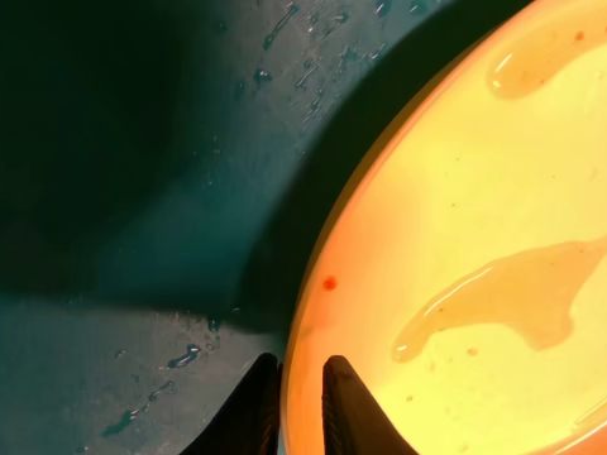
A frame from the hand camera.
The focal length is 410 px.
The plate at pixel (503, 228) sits 11 centimetres from the camera.
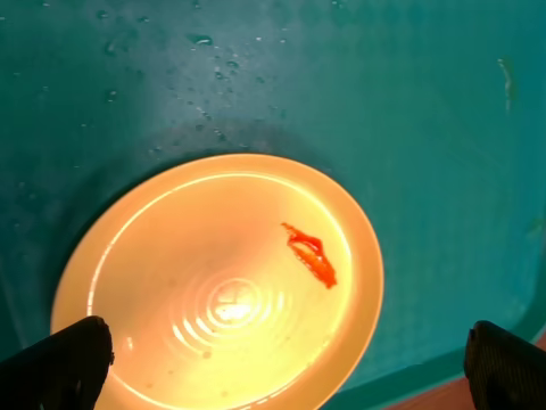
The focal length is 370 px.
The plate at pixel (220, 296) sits 22 centimetres from the camera.
